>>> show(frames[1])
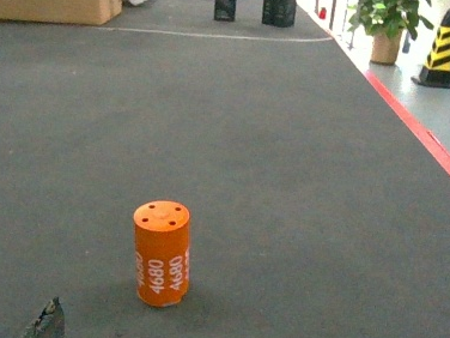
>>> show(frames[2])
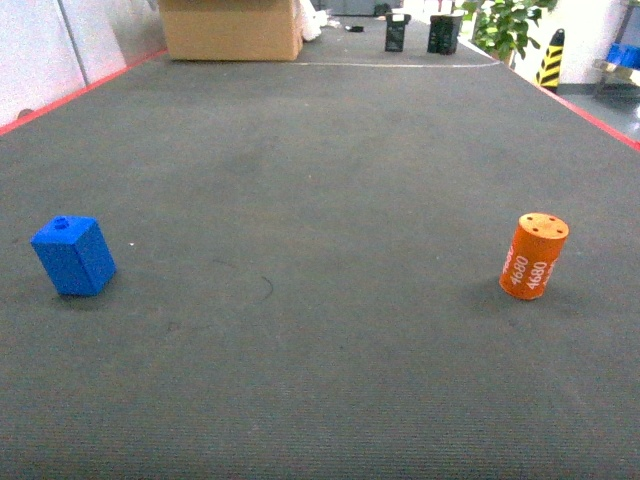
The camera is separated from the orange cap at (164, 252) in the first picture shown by 37cm.
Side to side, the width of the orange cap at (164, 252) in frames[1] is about 4cm.
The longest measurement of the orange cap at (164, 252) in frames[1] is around 9cm.
